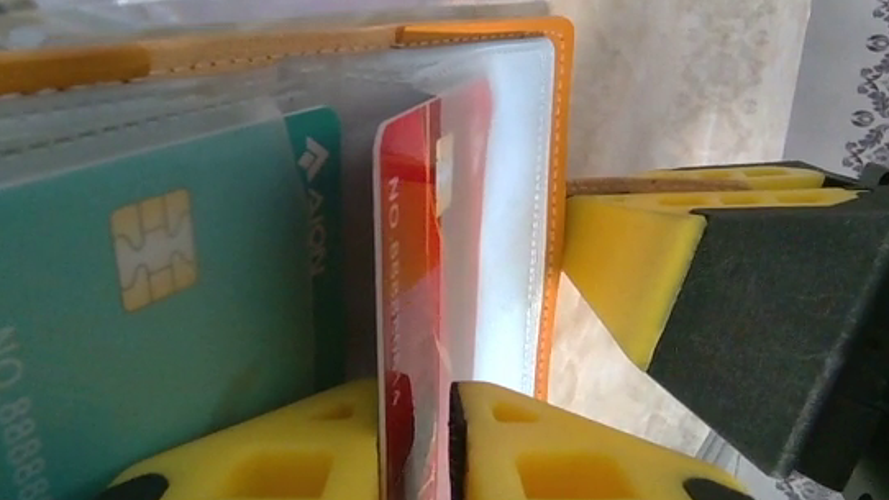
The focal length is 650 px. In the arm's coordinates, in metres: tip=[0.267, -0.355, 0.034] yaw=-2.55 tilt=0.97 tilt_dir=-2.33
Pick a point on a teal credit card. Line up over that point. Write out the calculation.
Teal credit card: at (110, 310)
Spot straight below the gripper: (424, 411)
Offset right in the picture ≈ -0.039 m
Offset up in the picture ≈ 0.030 m
Picture right, in the arm's axes = (cos(yaw), sin(yaw)) = (cos(-2.55), sin(-2.55)) = (-0.830, -0.558)
Picture up, in the arm's axes = (-sin(yaw), cos(yaw)) = (0.558, -0.830)
Move = offset right × picture right + offset up × picture up = -0.039 × (-0.830, -0.558) + 0.030 × (0.558, -0.830) = (0.049, -0.003) m
New position = tip + move = (0.267, -0.355) + (0.049, -0.003) = (0.316, -0.358) m
Distance to move = √(0.049² + (-0.003)²) = 0.049 m
Lined up to begin with (within 0.02 m)? 0.049 ≥ 0.02, so no
